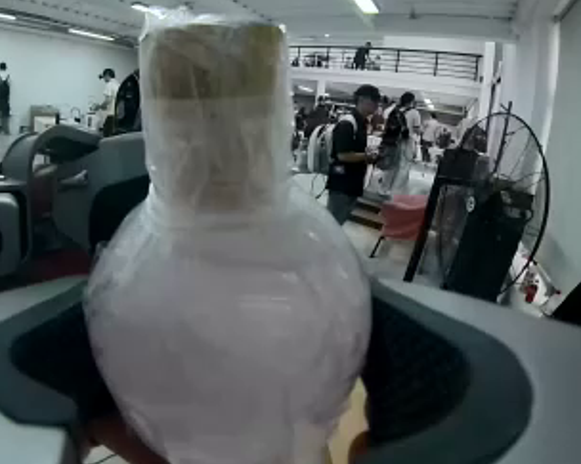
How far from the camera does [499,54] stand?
3601mm

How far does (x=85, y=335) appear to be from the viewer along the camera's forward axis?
0.080 m

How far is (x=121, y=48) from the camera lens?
456.0 cm

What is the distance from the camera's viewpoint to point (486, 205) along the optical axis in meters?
1.206

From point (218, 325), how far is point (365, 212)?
4.381 meters

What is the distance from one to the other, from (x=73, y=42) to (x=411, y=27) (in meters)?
6.340

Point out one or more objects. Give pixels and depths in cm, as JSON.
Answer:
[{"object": "bulb", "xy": [226, 317], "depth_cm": 7.5}]

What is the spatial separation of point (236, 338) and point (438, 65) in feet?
18.017

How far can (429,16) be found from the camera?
3.240m

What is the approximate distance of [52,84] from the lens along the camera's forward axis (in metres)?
4.078

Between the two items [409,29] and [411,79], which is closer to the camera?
[409,29]

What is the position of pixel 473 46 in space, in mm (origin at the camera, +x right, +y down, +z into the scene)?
(3101, -2706, 3753)

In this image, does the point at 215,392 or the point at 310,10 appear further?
the point at 310,10

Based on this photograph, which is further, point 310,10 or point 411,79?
point 411,79

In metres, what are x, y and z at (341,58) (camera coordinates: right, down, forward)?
(1.025, -3.052, 4.617)

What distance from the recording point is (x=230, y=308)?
0.244 ft

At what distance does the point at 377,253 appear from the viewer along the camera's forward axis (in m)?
3.417

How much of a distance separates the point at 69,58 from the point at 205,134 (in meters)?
6.776
